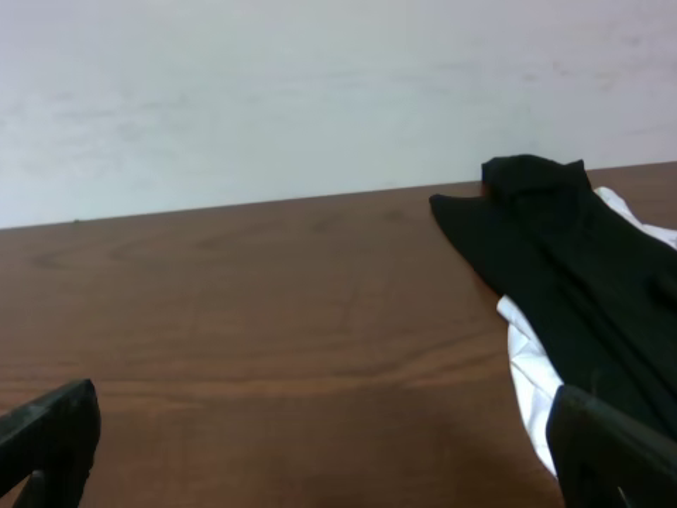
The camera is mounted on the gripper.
Comparing how far the surface at (586, 185) and the surface at (501, 442) are from the camera, the nearer is the surface at (501, 442).
Of the surface at (646, 349) and the surface at (257, 342), the one farther from the camera is the surface at (257, 342).
The camera sees the surface at (471, 308) at a depth of 390 millimeters.
Looking through the camera, the surface at (437, 299) is about 402 millimeters away.
distance from the surface at (437, 299) to the surface at (501, 442) is roughly 144 millimeters
In this image, the depth of the surface at (196, 318) is roughly 405 millimeters.
